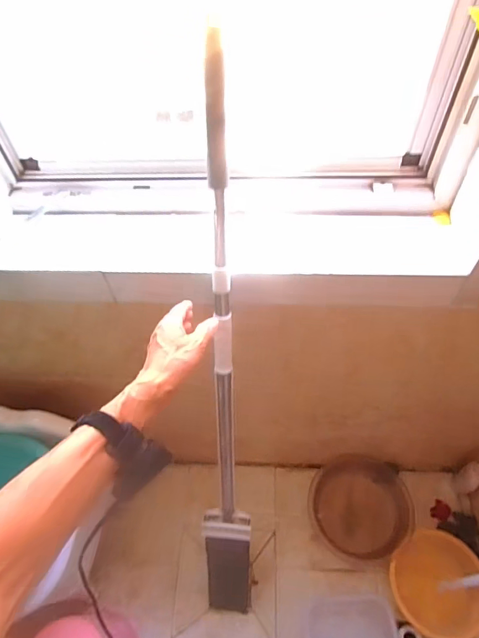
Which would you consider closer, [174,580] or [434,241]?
[434,241]

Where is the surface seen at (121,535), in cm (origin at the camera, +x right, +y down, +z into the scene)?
(-35.7, 65.6, 128.1)

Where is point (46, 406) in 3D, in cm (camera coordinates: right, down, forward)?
(-45.9, 20.7, 100.7)

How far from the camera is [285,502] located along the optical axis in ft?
4.427

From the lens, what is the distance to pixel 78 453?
0.391 meters

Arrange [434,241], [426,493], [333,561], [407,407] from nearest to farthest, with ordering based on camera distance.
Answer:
[434,241], [407,407], [333,561], [426,493]

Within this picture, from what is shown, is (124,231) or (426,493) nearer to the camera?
(124,231)

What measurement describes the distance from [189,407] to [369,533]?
0.659 metres

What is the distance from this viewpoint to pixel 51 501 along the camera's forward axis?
35.9cm

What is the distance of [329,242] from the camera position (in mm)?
735

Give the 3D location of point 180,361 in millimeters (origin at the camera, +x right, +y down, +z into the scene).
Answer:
(-68, 50, 492)

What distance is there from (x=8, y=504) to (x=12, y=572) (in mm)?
50

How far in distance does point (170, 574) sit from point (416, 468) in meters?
0.837

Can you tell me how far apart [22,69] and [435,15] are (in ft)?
2.067

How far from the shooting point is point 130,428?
1.423 feet

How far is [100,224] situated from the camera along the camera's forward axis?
778mm

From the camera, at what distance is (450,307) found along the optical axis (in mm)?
754

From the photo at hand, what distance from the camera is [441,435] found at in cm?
116.6

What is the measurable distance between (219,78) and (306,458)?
3.742ft

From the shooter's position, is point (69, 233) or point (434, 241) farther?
point (69, 233)

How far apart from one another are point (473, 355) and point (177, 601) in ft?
3.432

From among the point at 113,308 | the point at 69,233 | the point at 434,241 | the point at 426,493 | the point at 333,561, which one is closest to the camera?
the point at 434,241

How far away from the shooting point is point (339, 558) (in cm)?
119.5
